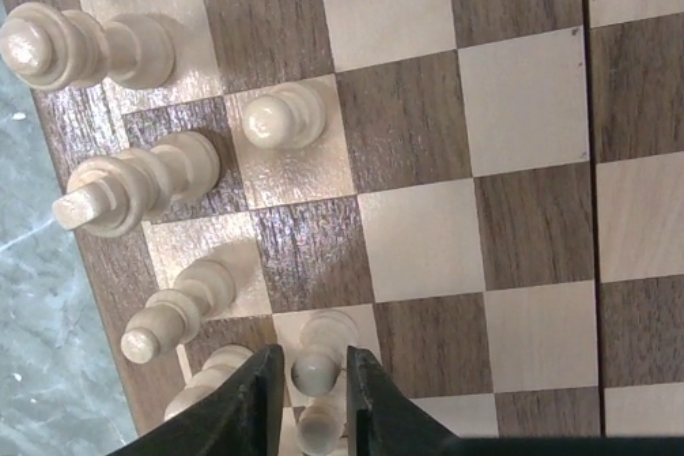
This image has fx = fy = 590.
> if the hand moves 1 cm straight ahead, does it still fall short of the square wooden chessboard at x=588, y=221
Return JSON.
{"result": true}
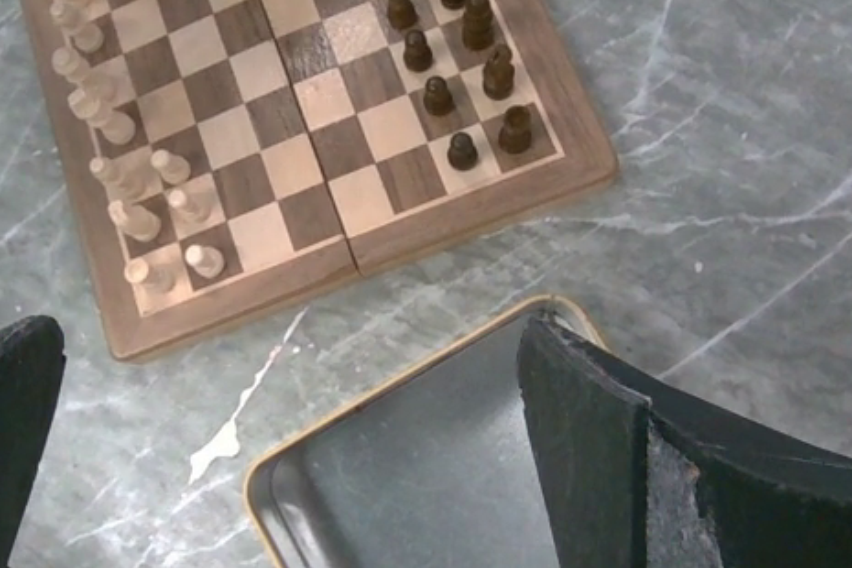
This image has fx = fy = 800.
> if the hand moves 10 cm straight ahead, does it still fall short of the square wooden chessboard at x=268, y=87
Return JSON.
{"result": true}
